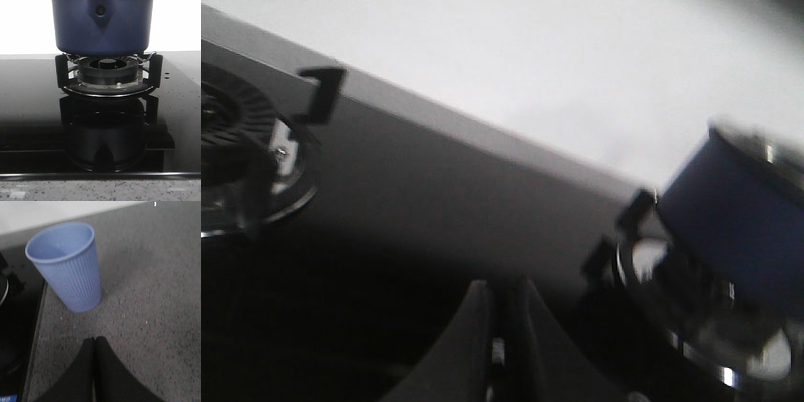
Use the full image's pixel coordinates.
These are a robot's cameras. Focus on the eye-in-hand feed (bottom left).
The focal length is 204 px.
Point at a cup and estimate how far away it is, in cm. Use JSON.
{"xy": [68, 264], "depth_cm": 21.0}
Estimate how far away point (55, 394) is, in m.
0.07
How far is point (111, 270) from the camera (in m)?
0.35
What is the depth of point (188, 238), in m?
0.37
